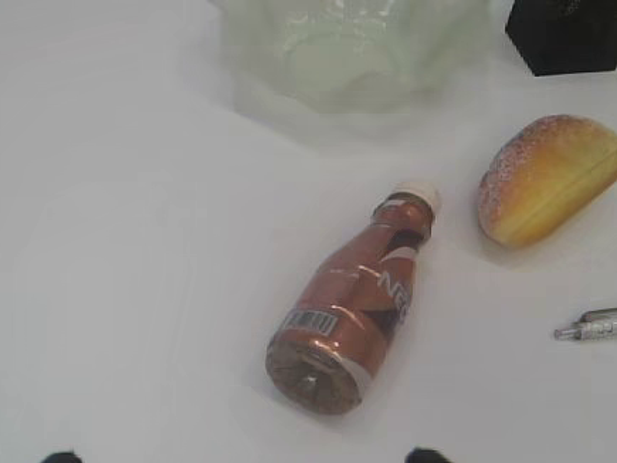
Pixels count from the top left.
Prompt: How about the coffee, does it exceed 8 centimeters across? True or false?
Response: false

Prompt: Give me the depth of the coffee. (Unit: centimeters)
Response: 36.2 centimeters

